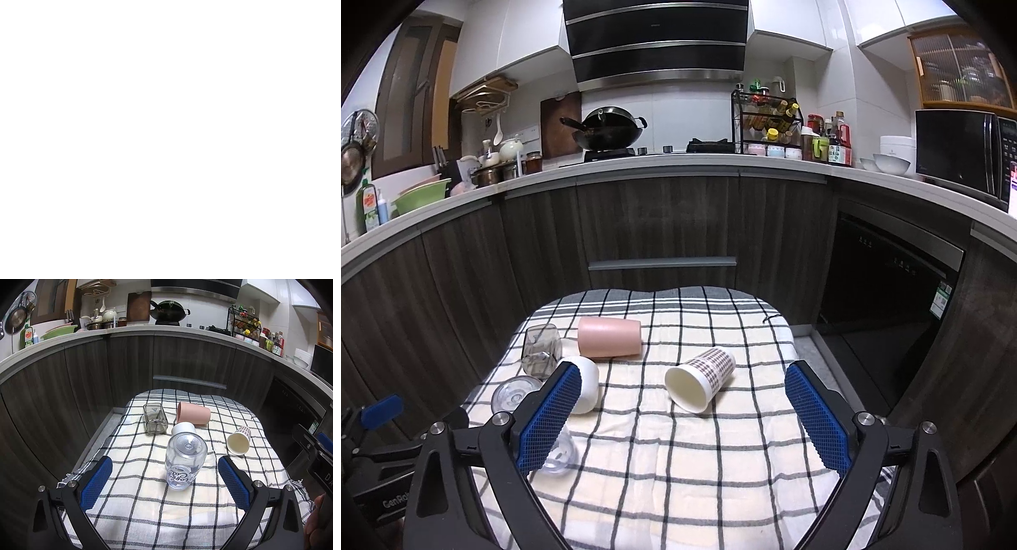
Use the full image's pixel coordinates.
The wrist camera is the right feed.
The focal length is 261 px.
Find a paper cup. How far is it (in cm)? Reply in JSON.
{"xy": [700, 379], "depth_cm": 30.8}
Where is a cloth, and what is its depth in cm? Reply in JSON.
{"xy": [679, 486], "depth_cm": 23.2}
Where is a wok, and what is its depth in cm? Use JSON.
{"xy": [607, 131], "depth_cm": 89.3}
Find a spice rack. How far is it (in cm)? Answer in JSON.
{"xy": [768, 123], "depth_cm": 107.9}
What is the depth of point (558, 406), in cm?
8.3
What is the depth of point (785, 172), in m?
0.816
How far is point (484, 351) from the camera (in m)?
0.760
